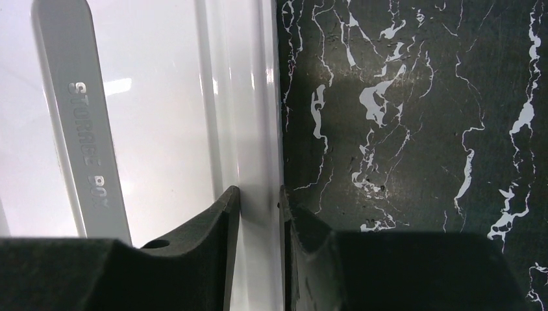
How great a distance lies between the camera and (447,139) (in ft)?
0.852

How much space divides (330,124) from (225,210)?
0.645 feet

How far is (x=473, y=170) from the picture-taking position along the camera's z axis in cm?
26.1

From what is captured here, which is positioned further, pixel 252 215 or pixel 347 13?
pixel 347 13

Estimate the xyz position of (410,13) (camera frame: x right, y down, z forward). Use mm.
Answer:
(119, -123, 244)

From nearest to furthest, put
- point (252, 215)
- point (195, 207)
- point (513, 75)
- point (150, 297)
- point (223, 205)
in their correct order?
point (150, 297) < point (223, 205) < point (252, 215) < point (195, 207) < point (513, 75)

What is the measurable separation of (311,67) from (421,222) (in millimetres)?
188

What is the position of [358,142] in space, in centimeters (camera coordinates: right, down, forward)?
(8.3, -1.2, 27.8)

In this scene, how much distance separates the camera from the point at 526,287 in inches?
10.76

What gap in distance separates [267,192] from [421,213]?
7.73 inches

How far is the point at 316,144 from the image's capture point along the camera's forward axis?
0.287 meters

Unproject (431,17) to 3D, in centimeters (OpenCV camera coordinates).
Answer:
(13.6, -11.8, 24.1)

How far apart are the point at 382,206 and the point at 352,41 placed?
0.535 ft

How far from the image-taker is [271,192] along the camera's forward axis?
6.30 inches

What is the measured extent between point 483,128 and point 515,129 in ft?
0.082

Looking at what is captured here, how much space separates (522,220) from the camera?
26.1 cm

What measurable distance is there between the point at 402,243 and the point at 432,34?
0.270m

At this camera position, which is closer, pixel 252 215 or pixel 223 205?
pixel 223 205

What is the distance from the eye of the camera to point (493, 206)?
0.264 m

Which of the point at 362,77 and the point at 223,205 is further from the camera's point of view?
the point at 362,77

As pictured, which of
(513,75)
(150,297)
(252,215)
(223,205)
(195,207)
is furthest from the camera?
(513,75)

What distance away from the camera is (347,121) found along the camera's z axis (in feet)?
0.903

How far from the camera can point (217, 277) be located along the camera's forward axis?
8.2 cm
